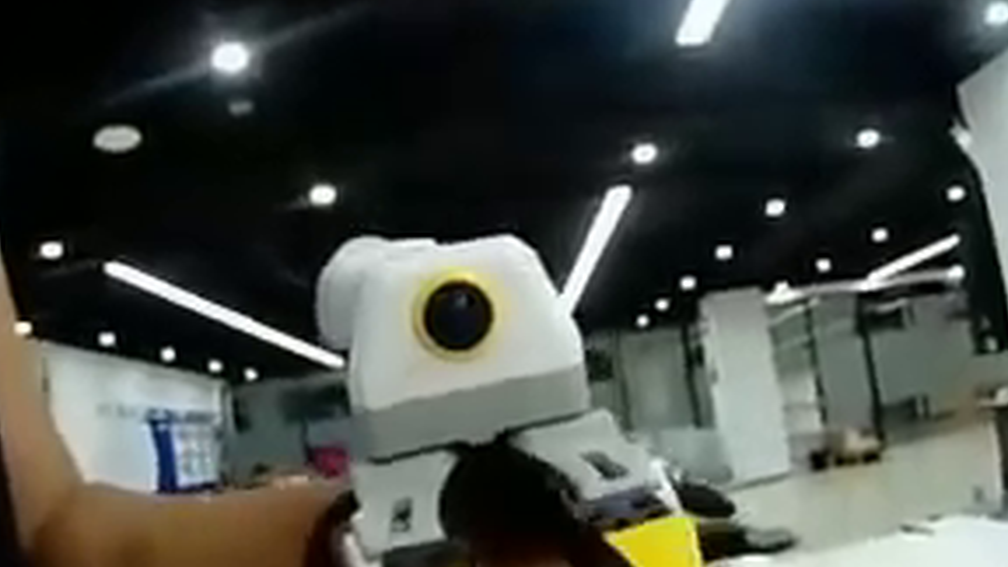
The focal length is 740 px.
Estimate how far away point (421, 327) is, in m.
0.226
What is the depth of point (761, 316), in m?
5.632
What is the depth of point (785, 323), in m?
5.604
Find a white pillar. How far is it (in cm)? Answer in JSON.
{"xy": [736, 323], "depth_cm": 565.9}
